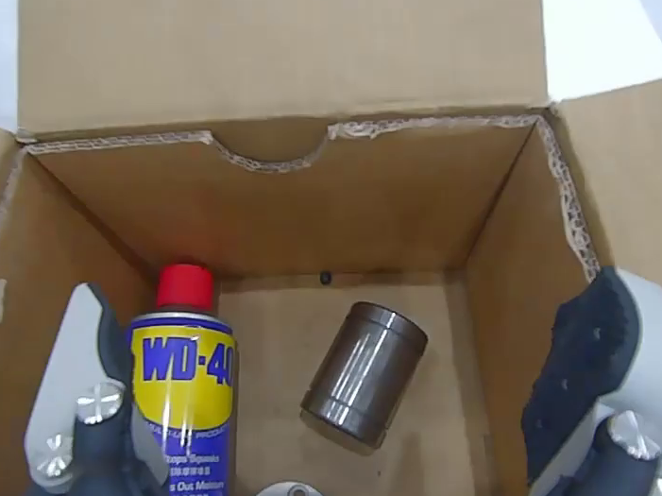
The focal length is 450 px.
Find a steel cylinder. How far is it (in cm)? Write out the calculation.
Location: (362, 373)
Opposite edges: (324, 356), (402, 395)
Apparent size = √((402 − 324)² + (395 − 356)²) = 87 px
Actual size ≈ 4.9 cm
Distance from the camera = focal length × actual size ÷ apparent size = 450 × 4.9 ÷ 87 = 25.3 cm
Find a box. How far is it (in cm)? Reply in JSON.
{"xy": [280, 1], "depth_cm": 18.4}
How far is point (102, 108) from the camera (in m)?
0.186
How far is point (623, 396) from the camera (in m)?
0.068
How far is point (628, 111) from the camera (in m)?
0.166
